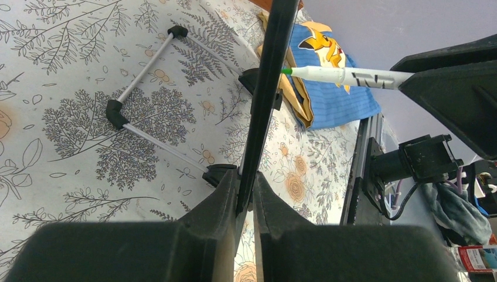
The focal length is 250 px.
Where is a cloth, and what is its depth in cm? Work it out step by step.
Position in the image: (458, 214)
Edge pixels: (442, 223), (470, 203)
Apparent size = sqrt((470 - 442)**2 + (223 - 203)**2) = 34 px
Physical size ~ 9.6 cm
Depth = focal length * physical size / apparent size = 250 * 9.6 / 34 = 70.6 cm
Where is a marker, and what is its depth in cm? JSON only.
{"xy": [373, 79], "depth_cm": 14.0}
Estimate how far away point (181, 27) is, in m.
0.301
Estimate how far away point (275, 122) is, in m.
0.373
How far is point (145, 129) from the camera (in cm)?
22.6
